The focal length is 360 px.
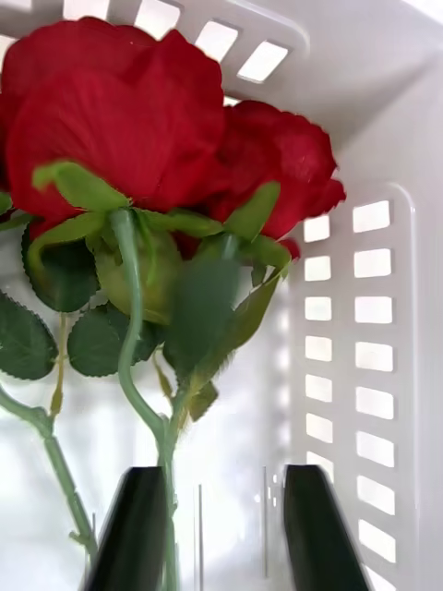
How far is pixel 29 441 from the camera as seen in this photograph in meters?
0.170

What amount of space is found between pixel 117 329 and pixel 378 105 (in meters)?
0.167

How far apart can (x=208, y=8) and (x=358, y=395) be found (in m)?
0.195

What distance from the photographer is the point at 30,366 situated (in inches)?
6.18

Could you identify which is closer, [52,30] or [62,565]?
[52,30]

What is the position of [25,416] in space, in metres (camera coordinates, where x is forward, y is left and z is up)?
(0.168, 0.089, -0.056)

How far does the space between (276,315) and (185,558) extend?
0.503ft

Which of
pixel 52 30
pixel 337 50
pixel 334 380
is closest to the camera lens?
pixel 52 30

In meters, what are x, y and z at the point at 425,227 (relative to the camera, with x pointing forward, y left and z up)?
(0.167, -0.096, 0.032)

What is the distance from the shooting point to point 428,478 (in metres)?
0.173

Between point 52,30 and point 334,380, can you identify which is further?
point 334,380

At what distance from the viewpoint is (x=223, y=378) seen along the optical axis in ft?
0.725

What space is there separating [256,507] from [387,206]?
0.190 metres

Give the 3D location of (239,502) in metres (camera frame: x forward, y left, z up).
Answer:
(0.217, -0.014, -0.124)

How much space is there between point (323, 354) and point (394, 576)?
0.386 feet

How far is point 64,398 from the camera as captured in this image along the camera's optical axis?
7.03 inches

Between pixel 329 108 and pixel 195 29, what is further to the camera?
pixel 329 108

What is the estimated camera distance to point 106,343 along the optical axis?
0.526 ft

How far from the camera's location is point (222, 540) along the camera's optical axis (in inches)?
8.28

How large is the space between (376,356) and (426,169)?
9.5 centimetres

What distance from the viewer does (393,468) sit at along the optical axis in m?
0.186

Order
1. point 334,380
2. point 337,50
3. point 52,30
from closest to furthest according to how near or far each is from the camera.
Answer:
point 52,30, point 337,50, point 334,380

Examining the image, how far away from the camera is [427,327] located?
0.551 feet
